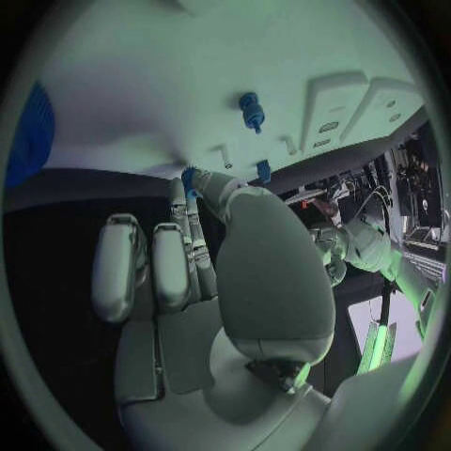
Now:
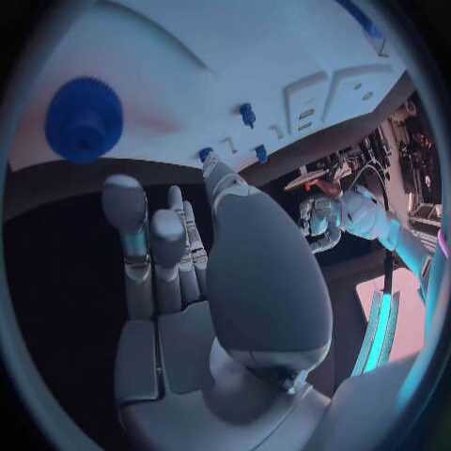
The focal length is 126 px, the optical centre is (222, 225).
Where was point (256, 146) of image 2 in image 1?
[257, 160]
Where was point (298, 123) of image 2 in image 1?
[316, 138]
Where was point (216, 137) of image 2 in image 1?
[205, 143]
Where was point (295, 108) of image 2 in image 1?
[318, 116]
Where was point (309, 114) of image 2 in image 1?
[332, 127]
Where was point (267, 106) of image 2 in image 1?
[281, 105]
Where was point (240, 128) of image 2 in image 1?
[238, 132]
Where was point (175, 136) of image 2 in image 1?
[137, 138]
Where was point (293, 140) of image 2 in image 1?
[304, 157]
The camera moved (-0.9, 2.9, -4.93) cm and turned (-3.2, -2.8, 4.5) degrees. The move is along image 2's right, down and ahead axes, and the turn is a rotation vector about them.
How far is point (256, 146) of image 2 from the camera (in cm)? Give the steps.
Match in image 1: (257, 160)
Lens distortion: too large to triangulate
Depth by eye ≈ 20.9 cm
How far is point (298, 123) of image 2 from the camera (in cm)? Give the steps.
Match in image 1: (316, 138)
Lens distortion: too large to triangulate
Depth by eye ≈ 14.9 cm
